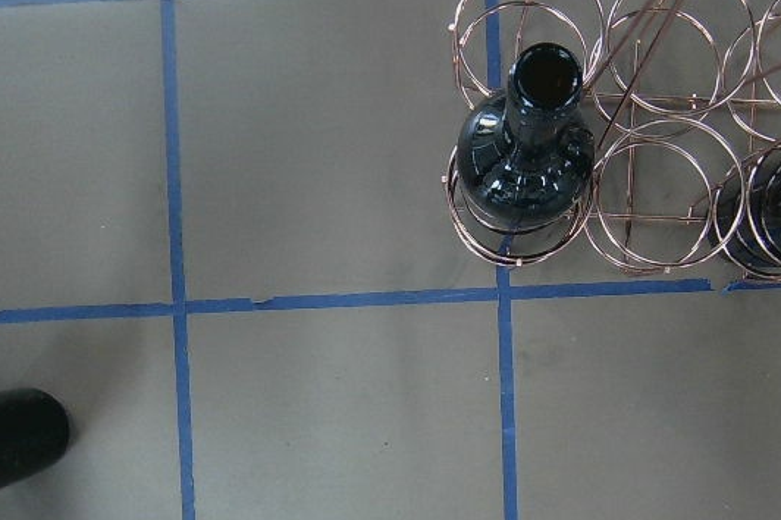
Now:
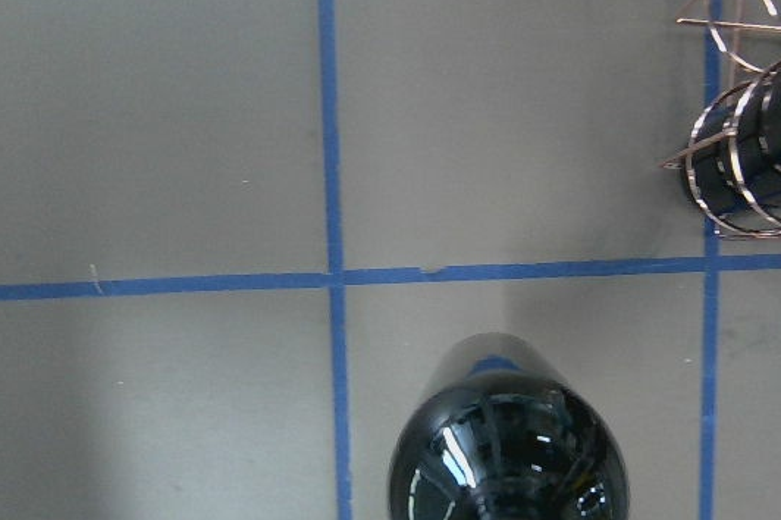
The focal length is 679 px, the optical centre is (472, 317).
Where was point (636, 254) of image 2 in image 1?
[437, 285]
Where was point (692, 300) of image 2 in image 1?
[488, 325]
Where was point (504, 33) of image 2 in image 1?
[318, 99]
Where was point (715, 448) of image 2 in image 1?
[515, 458]
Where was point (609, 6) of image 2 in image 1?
[407, 75]
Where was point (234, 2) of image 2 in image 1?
[95, 80]
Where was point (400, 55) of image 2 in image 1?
[231, 119]
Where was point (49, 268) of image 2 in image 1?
out of view
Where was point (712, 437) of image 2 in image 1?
[512, 447]
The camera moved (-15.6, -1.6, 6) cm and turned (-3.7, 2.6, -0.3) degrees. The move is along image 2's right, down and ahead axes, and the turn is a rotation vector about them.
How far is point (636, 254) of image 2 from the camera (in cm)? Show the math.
Same point in image 1: (437, 285)
Lens distortion: small
With the camera's turn undone = (437, 285) rotated by (3.7, -2.6, 0.3) degrees = (406, 240)
Shift in x = 406 - 636 = -230 px
Pixels from centre = 406 - 472 = -66 px
Depth = (focal length × move right - pixels from centre × move ahead) / shift = (679 × (-15.6) - (-66) × 6) / (-230) = (-10592.4 - (-396)) / (-230) = -10196.4 / (-230) = 44.3 cm
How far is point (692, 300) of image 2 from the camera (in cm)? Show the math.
Same point in image 1: (488, 325)
Lens distortion: small
With the camera's turn undone = (488, 325) rotated by (3.7, -2.6, 0.3) degrees = (457, 281)
Shift in x = 457 - 692 = -235 px
Pixels from centre = 457 - 472 = -15 px
Depth = (focal length × move right - pixels from centre × move ahead) / shift = (679 × (-15.6) - (-15) × 6) / (-235) = (-10592.4 - (-90)) / (-235) = -10502.4 / (-235) = 44.7 cm
